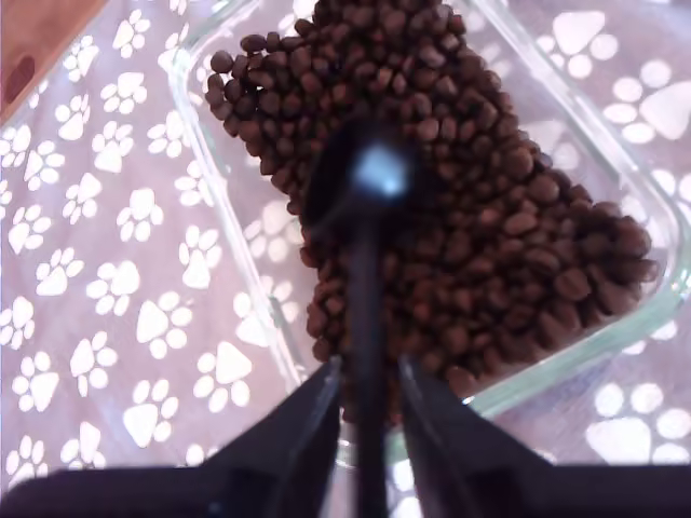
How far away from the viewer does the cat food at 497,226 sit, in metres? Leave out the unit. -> 0.160
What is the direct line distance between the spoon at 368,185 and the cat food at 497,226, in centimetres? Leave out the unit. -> 4.4
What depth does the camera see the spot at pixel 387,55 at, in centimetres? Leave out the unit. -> 19.0
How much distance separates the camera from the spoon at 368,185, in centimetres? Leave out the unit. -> 15.4
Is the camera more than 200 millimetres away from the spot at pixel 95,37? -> yes
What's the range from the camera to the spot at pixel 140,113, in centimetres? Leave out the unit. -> 29.7
